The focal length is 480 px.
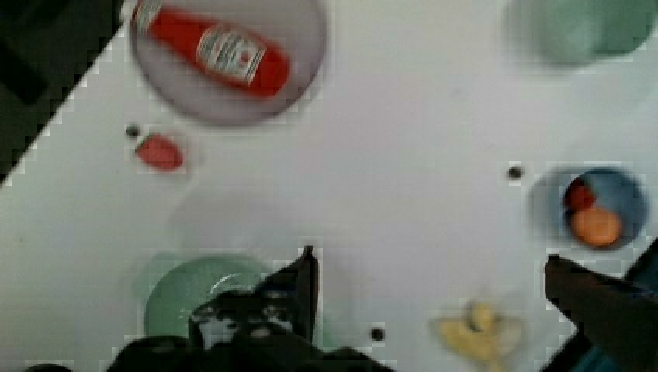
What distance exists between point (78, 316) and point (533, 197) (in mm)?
545

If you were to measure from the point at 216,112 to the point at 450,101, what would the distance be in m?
0.274

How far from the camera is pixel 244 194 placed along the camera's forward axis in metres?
0.556

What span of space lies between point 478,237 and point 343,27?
0.970 feet

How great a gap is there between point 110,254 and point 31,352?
14.2 cm

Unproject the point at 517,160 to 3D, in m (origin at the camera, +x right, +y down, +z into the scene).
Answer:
(0.215, -0.024, 0.568)

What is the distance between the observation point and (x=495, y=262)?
56.7 centimetres

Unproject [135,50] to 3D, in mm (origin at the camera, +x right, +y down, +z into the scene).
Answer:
(-232, -151, 555)

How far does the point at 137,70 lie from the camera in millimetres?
557

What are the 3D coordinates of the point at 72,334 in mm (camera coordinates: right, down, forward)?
(-301, 175, 547)

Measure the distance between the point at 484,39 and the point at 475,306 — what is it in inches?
12.37

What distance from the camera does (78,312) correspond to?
1.797 feet

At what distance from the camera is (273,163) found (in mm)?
557

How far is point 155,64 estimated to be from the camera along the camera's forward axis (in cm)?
55.5

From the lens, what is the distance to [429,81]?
56.5 cm

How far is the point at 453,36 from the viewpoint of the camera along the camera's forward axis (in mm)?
568

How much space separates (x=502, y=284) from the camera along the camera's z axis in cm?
56.7

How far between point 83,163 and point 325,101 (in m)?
0.289
